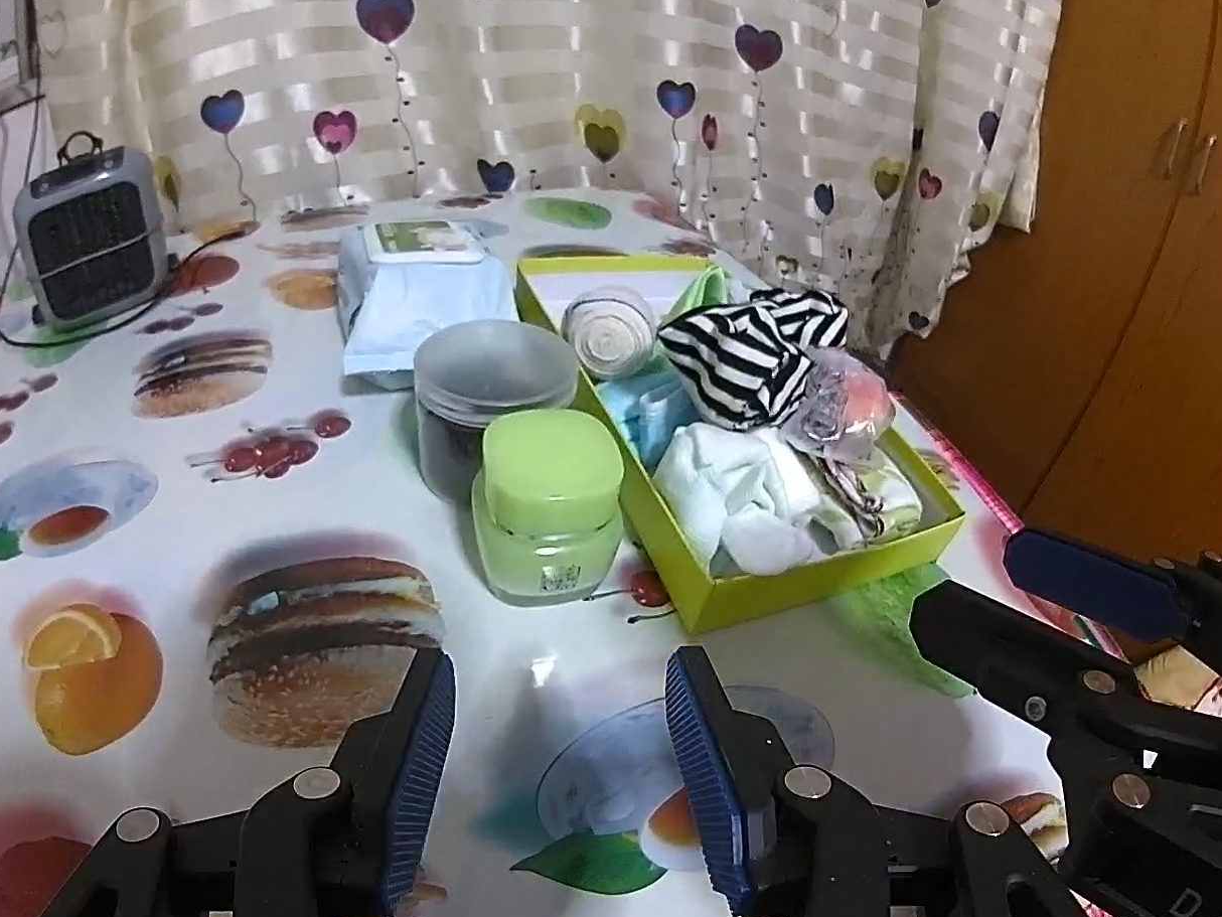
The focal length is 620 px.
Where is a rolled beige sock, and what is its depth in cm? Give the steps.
Location: (609, 334)
Opposite edges: (586, 293), (640, 368)
Size in pixels = sqrt((640 - 586)^2 + (368 - 293)^2) = 92 px
Physical size ≈ 4.7 cm
Distance from the camera = focal length * physical size / size in pixels = 620 * 4.7 / 92 = 31.7 cm
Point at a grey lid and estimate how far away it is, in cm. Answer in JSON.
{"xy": [493, 395], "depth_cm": 23.7}
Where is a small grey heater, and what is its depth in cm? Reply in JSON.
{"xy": [91, 249], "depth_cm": 33.7}
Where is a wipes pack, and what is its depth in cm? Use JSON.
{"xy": [423, 294], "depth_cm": 30.4}
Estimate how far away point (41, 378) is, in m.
0.324
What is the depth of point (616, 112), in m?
0.622
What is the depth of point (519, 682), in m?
0.215
